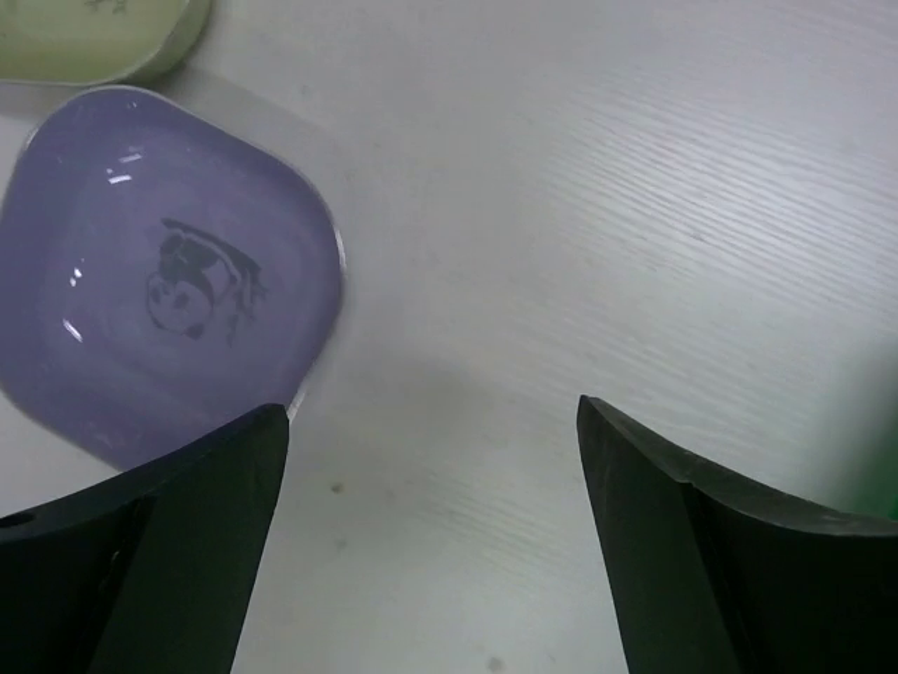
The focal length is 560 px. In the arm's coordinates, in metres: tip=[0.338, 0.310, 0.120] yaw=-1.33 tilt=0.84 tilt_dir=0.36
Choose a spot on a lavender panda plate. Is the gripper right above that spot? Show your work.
Lavender panda plate: pixel (173, 259)
Where the gripper would land: (468, 376)
Offset right in the image: about -0.131 m
Offset up in the image: about 0.053 m
Image right, in the arm's axes = (cos(yaw), sin(yaw)) = (cos(-1.33), sin(-1.33)) = (0.238, -0.971)
Image up, in the arm's axes = (-sin(yaw), cos(yaw)) = (0.971, 0.238)
Move = offset right * image right + offset up * image up = -0.131 * (0.238, -0.971) + 0.053 * (0.971, 0.238) = (0.020, 0.140) m
Goal = tip + move = (0.338, 0.310) + (0.020, 0.140) = (0.358, 0.450) m
Distance to move = sqrt(0.020^2 + 0.140^2) = 0.141 m
Lined up (within 0.02 m)? 0.141 >= 0.02, so no
